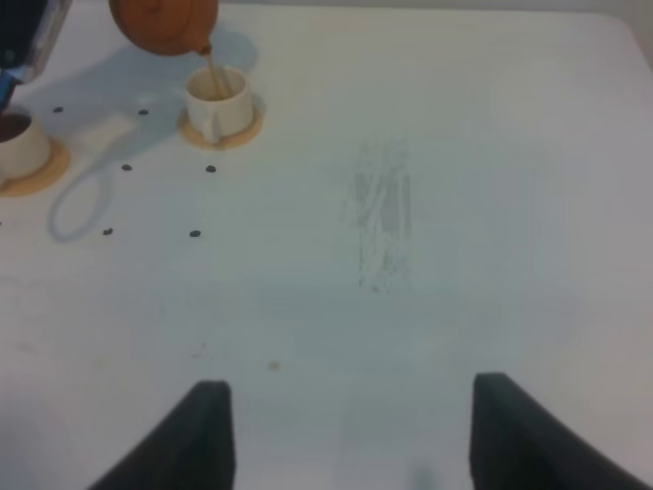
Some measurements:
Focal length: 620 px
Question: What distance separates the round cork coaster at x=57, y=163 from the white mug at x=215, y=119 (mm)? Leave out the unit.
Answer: 135

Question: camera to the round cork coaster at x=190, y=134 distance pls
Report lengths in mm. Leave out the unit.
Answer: 539

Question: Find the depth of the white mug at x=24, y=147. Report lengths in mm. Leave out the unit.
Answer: 483

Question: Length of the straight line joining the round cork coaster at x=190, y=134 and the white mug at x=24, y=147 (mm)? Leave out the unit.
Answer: 129

